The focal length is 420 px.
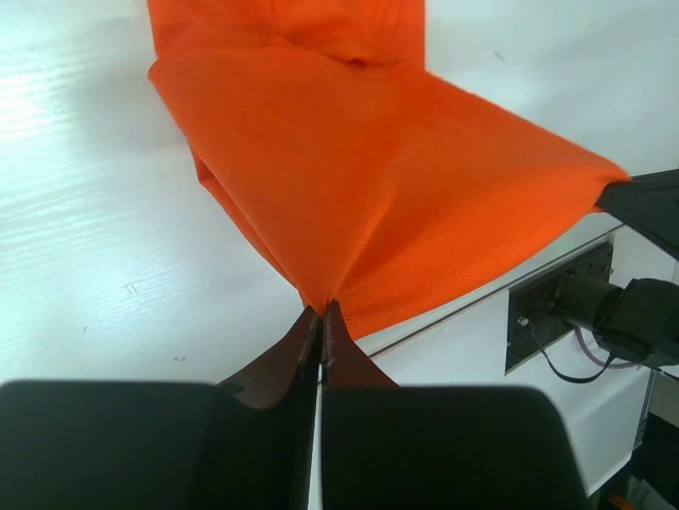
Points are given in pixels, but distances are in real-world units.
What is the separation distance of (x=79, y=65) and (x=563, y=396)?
2.375ft

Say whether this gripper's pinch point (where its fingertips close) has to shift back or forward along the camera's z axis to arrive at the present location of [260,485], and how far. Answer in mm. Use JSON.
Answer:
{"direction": "back", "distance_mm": 99}

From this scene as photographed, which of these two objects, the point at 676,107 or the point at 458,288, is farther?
the point at 676,107

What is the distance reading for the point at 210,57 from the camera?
24.6 cm

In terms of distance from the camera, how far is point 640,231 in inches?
9.09

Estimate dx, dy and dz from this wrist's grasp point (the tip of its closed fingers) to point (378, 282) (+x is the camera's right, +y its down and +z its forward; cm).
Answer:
(2.1, -0.8, 0.7)

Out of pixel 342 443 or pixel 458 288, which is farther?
pixel 458 288

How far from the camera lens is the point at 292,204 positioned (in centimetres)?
17.2

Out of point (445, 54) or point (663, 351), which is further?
point (663, 351)

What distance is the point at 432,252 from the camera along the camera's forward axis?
0.542 ft

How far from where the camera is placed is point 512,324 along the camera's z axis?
1.662ft

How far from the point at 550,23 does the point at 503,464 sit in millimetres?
474

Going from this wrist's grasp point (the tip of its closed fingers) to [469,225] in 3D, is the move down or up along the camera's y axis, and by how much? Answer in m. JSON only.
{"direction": "up", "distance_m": 0.030}

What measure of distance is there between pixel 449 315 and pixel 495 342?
0.098 metres

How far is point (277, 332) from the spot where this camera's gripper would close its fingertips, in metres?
0.211

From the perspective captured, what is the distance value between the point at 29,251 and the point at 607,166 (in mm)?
335

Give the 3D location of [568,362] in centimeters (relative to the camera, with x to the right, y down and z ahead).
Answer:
(34.0, 15.4, 61.4)

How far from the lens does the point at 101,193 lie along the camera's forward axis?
25.5 centimetres

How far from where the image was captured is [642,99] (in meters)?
0.506

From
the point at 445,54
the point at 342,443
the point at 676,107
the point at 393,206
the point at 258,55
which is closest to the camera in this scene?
the point at 342,443

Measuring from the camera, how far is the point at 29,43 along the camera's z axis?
0.714 feet

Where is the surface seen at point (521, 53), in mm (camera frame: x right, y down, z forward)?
(171, -193, 388)

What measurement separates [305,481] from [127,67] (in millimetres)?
258

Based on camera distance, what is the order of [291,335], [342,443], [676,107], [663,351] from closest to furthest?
[342,443] < [291,335] < [663,351] < [676,107]

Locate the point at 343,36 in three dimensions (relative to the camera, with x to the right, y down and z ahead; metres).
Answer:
(0.003, -0.155, 0.289)

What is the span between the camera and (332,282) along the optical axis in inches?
5.63

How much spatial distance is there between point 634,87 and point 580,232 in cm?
17.9
